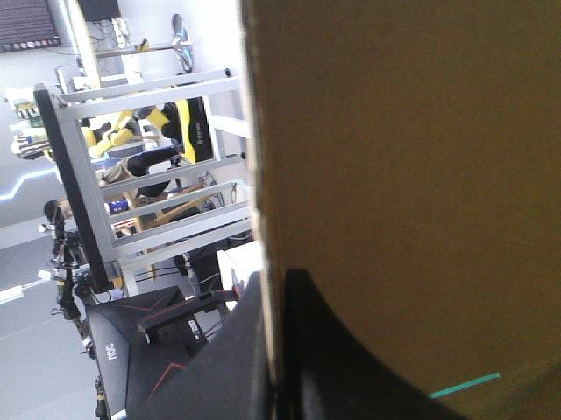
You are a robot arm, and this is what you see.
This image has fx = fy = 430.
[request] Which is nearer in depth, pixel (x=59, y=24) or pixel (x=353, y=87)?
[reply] pixel (x=353, y=87)
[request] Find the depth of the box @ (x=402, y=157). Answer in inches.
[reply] 6.3 inches
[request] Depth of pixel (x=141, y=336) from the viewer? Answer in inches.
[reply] 68.3 inches
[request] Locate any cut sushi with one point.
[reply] I don't see the cut sushi anywhere in the frame.
